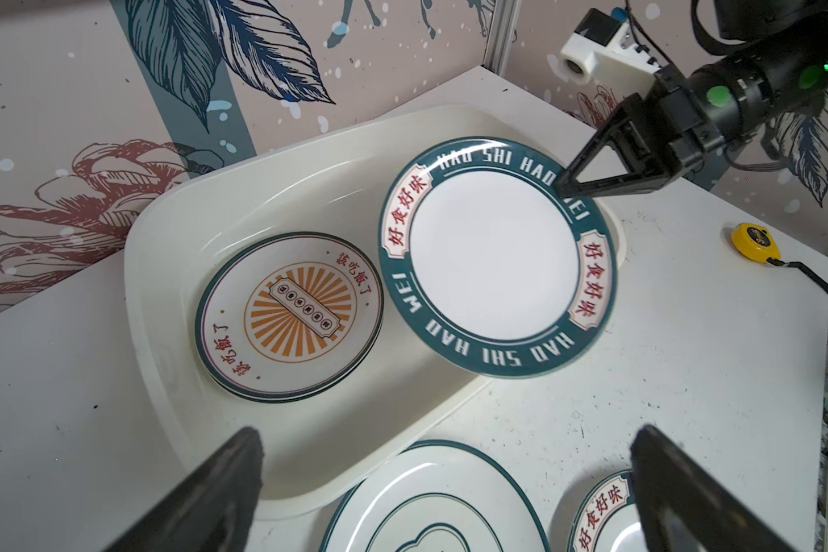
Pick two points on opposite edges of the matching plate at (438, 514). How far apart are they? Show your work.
True size ≈ 15.6 cm
Opposite edges: (338, 506), (531, 506)
Apparent size = 531 − 338 = 193 px
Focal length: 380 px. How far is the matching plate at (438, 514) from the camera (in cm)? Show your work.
Distance = focal length × true size ÷ apparent size = 380 × 15.6 ÷ 193 = 30.7 cm
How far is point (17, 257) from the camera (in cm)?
37.7
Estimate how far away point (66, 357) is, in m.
0.356
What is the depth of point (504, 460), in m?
0.353
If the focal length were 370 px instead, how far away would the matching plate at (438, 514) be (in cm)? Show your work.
Distance = focal length × true size ÷ apparent size = 370 × 15.6 ÷ 193 = 29.9 cm
